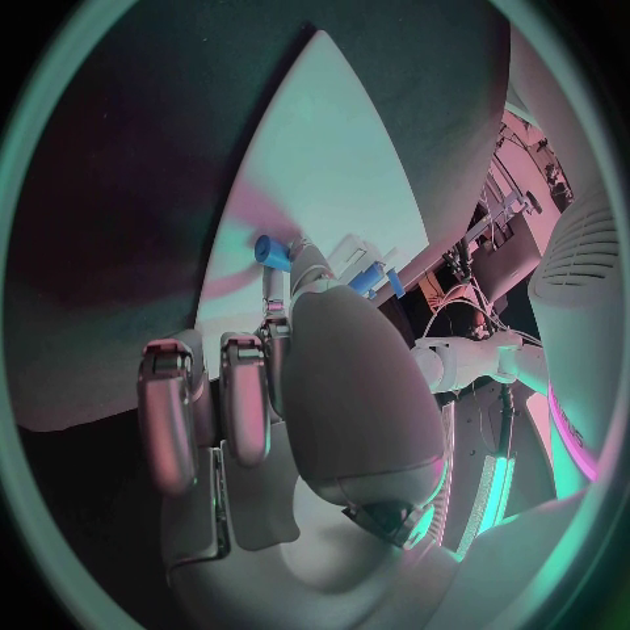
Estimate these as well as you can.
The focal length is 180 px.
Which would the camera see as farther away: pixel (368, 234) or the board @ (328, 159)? Pixel (368, 234), by depth.
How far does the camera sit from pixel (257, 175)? 7.0 centimetres, roughly.
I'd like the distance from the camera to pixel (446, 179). I'd say 14.8 centimetres.
